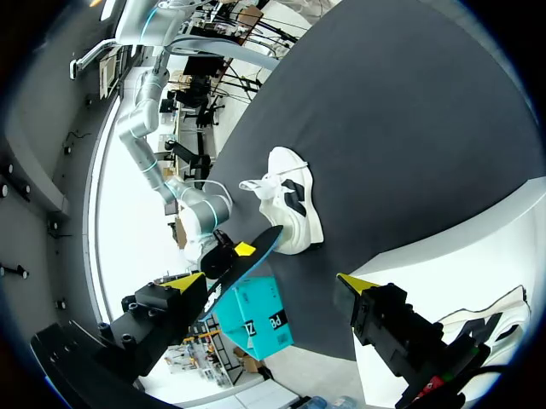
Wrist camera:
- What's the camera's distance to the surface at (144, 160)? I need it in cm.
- 59.2 cm.
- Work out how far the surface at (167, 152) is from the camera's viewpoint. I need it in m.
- 3.042 m.
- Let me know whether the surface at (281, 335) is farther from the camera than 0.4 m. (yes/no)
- Yes.
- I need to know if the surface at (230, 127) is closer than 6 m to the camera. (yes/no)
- Yes.
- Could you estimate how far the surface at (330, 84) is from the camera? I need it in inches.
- 14.0 in.
